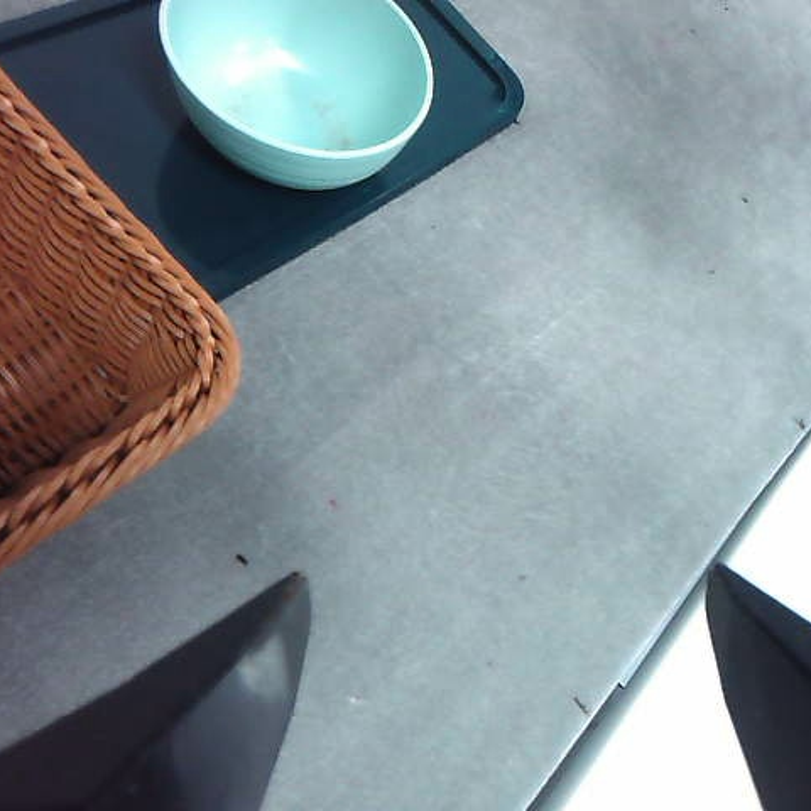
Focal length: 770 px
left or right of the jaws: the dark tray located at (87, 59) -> Left.
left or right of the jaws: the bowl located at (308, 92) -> Left.
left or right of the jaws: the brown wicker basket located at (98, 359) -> Left.
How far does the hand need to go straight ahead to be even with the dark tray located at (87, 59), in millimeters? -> About 298mm.
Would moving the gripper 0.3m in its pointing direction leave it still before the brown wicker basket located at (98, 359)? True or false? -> False.
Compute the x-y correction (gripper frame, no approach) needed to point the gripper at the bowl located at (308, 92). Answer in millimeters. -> 108mm to the left, then 84mm up.
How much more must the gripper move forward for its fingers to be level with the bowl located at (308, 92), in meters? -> About 0.332m.
